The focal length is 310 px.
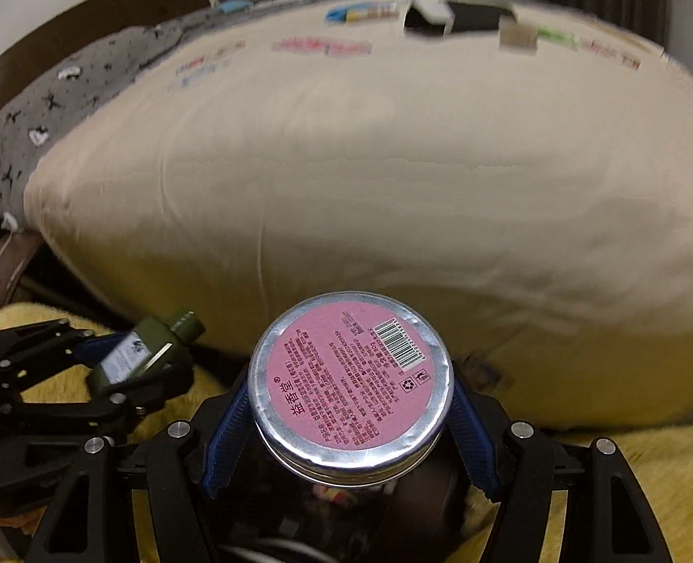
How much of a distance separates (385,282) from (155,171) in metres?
0.163

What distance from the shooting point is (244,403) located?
0.089 metres

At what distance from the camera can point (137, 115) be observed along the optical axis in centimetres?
24.0

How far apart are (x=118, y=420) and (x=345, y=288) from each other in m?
0.122

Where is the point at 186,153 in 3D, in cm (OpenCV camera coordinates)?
(-9.6, -7.7, 16.1)

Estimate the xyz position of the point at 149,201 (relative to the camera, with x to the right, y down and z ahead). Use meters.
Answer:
(-0.129, -0.054, 0.173)

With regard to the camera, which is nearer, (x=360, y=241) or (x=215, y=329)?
(x=360, y=241)

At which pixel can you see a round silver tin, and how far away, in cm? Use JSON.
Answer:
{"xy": [351, 378], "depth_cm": 8.8}

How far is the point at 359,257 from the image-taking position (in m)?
0.136

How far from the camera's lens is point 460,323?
0.460 ft

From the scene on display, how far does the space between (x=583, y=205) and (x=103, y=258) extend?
13.48 inches

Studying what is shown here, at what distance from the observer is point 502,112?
11.5 cm

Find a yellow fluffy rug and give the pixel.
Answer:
(655, 490)

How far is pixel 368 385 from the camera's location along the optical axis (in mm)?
87

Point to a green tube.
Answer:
(558,36)

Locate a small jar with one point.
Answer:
[517, 36]

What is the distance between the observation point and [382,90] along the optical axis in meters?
0.139

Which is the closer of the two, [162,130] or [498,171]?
[498,171]

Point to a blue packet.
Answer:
(349,13)

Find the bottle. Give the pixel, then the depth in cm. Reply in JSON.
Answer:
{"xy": [145, 352], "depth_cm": 13.6}

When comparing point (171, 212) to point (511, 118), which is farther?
point (171, 212)

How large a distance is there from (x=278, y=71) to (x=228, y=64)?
0.402 ft

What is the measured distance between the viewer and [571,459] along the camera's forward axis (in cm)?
6.0
